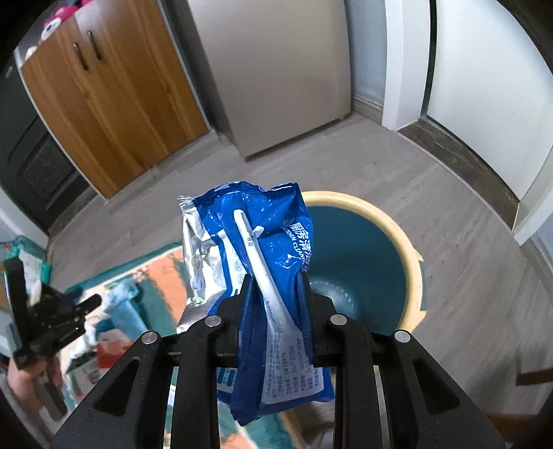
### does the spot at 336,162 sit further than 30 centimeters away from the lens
Yes

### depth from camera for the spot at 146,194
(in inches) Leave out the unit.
33

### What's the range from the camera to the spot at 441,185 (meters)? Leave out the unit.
0.59

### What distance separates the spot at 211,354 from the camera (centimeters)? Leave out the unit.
6

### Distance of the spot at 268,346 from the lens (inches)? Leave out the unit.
4

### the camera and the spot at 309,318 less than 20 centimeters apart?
Yes

